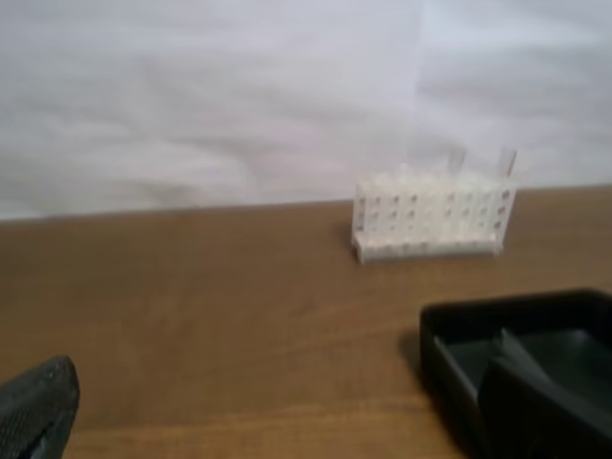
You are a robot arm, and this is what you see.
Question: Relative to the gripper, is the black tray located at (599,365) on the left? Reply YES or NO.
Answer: NO

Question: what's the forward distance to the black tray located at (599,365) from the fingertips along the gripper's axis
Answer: Approximately 20.3 cm

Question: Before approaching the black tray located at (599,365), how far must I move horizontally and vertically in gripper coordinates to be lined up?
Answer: Right 25.9 cm and down 18.0 cm

